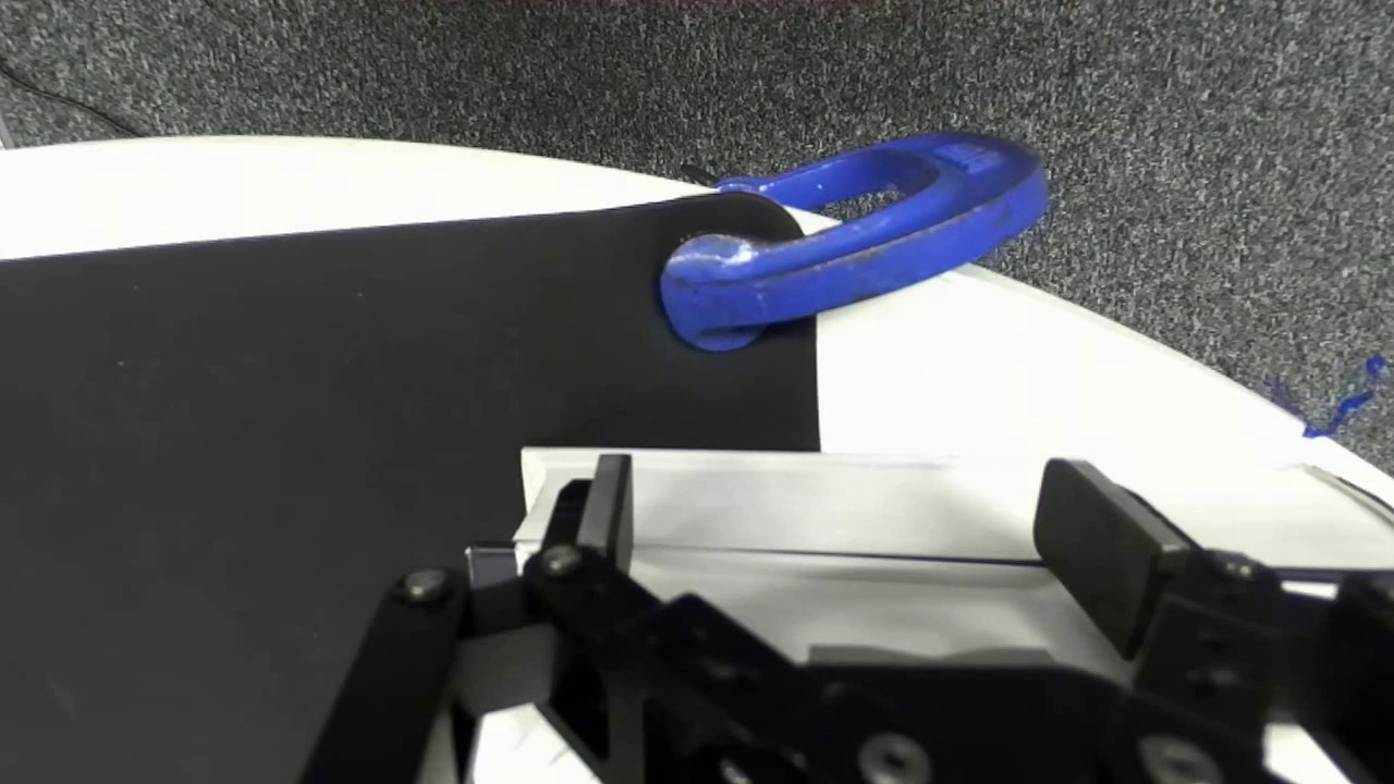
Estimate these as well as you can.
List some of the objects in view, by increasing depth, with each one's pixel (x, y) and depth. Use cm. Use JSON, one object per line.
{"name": "blue metal clamp", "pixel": [964, 195], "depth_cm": 16.5}
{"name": "black mat", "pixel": [220, 458], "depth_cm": 21.3}

